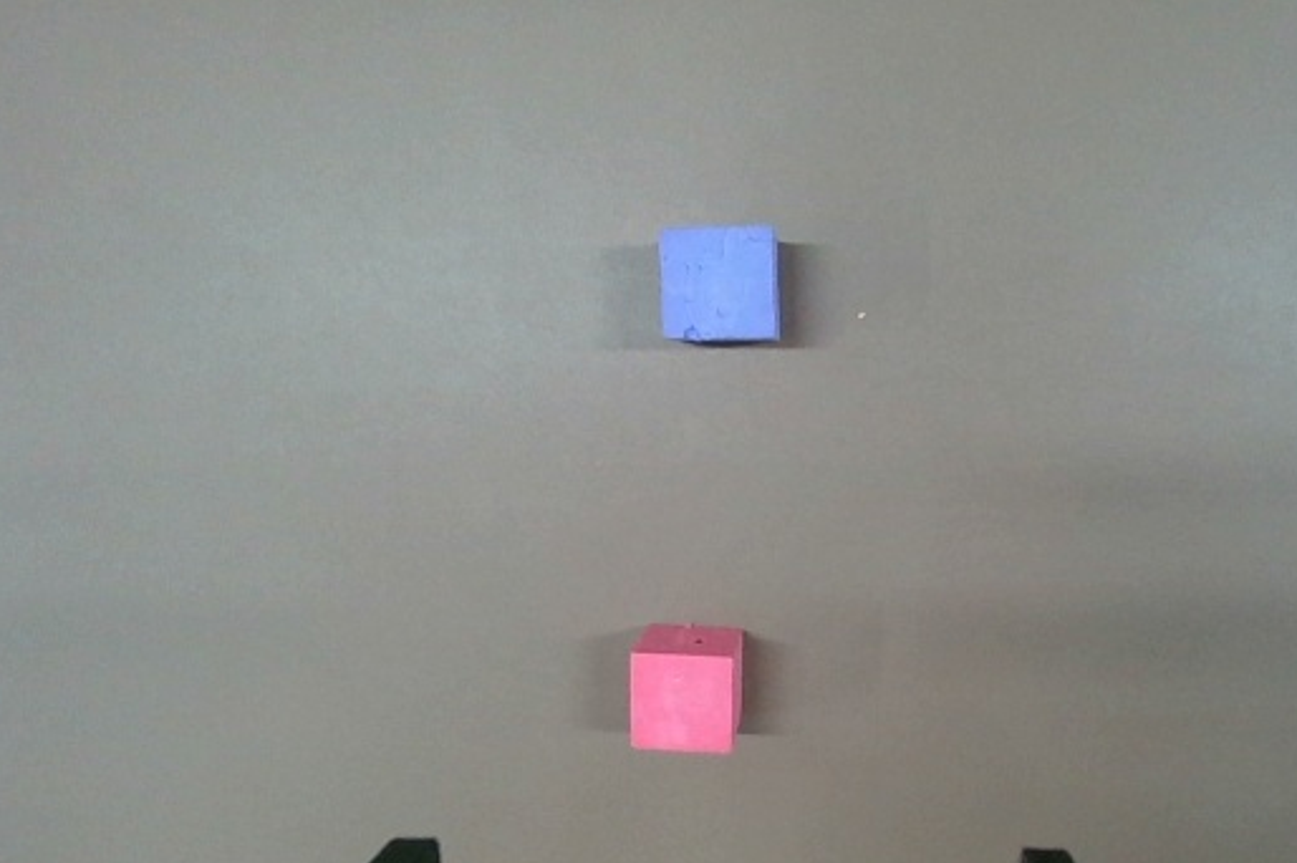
Prompt: Compute the depth of the red cube in camera coordinates. Give it in centimeters. Reply in plain English.
Response: The camera is separated from the red cube by 56.8 centimeters.

Prompt: For a 10 centimeters opening, is the red cube narrow enough? Write 1 for yes and 0 for no.
Response: 1

